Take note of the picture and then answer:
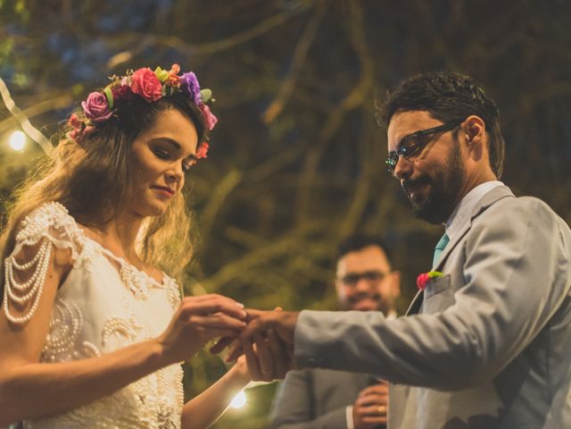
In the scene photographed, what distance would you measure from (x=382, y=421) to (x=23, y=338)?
163 centimetres

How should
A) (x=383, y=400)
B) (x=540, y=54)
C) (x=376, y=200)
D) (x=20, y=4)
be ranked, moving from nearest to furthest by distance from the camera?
(x=383, y=400), (x=20, y=4), (x=540, y=54), (x=376, y=200)

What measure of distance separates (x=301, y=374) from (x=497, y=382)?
1.58 m

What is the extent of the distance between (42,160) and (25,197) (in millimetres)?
335

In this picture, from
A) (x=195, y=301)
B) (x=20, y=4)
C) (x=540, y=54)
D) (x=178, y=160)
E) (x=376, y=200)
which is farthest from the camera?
(x=376, y=200)

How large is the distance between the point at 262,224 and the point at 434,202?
171 inches

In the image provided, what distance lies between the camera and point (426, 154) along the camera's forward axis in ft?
8.62

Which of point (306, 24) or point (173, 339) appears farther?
point (306, 24)

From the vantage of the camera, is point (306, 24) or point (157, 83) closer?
point (157, 83)

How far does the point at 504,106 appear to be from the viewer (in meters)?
5.94

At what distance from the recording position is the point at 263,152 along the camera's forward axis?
7.01m

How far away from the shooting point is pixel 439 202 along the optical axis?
261 cm

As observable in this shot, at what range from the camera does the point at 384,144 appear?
638cm

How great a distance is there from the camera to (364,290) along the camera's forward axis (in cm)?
416

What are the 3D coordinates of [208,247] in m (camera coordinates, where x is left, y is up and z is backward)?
(0.63, -0.27, -6.70)

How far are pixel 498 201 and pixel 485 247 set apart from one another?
0.25 metres

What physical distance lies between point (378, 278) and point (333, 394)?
0.81 metres

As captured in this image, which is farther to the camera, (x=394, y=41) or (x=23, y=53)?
(x=394, y=41)

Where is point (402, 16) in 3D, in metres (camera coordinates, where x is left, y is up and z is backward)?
(-0.89, 1.50, -6.22)

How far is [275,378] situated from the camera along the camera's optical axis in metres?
2.40

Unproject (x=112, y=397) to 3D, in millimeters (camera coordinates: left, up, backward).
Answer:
(492, -520, -2332)

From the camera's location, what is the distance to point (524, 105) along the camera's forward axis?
227 inches

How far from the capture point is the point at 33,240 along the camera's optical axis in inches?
91.0
